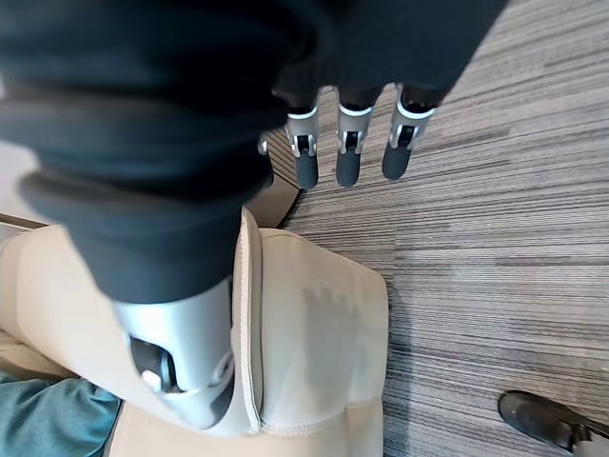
In camera coordinates, pixel (x=253, y=353) has a depth of 32 centimeters.
In camera coordinates, pixel (x=528, y=320) has a depth of 55 centimeters.
In camera coordinates, pixel (x=404, y=288) has a depth of 67 centimeters.
